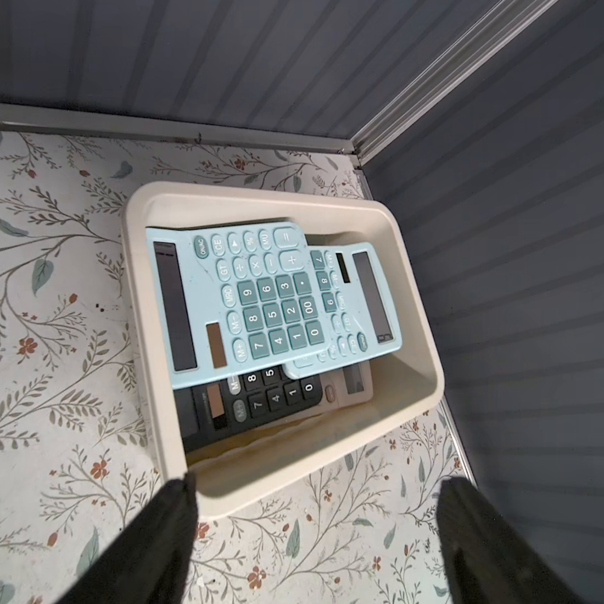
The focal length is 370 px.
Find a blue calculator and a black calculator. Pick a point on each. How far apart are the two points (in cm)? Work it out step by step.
Blue calculator: at (266, 300), depth ≈ 30.9 cm
Black calculator: at (241, 403), depth ≈ 30.4 cm
Offset in the image plane ≈ 8.2 cm
Depth offset = 30.9 - 30.4 = 0.5 cm
Distance = √(offset in the image plane² + depth offset²) = √(8.2² + 0.5²) = 8.2 cm
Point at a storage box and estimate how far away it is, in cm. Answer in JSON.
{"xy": [259, 469], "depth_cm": 25.8}
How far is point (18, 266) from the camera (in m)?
0.318
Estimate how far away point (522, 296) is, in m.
0.557
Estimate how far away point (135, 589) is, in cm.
6.6
